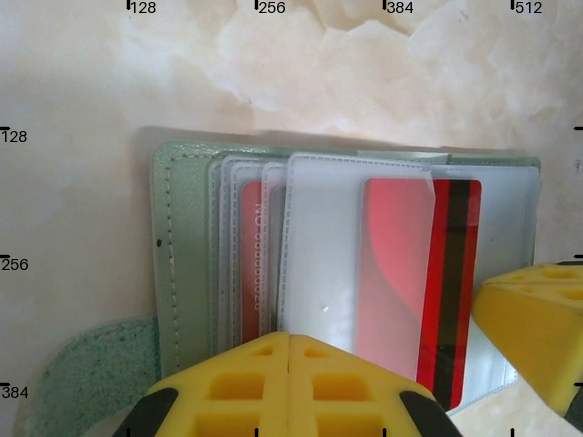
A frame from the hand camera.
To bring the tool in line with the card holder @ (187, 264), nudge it left.
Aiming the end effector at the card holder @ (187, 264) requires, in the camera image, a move up.
